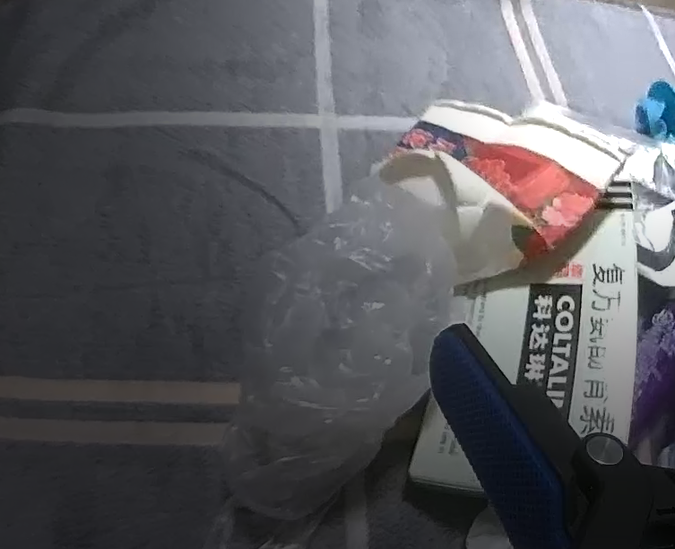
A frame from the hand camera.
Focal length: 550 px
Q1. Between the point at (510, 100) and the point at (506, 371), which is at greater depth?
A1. the point at (510, 100)

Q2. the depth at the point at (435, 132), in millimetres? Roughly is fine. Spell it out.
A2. two hundred twenty-four millimetres

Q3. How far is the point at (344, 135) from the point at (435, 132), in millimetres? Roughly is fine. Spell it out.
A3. forty-one millimetres

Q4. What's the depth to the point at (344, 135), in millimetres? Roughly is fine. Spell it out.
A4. two hundred thirty-seven millimetres

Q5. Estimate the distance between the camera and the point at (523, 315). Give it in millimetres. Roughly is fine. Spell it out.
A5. one hundred eighty-seven millimetres

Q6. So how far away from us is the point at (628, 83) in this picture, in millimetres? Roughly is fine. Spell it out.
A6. two hundred ninety-one millimetres

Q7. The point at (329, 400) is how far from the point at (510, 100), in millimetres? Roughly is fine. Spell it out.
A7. one hundred ninety millimetres

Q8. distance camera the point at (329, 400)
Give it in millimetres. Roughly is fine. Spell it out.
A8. one hundred fifty millimetres

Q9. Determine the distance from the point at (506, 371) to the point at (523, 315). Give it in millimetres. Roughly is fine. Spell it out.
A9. twenty-one millimetres

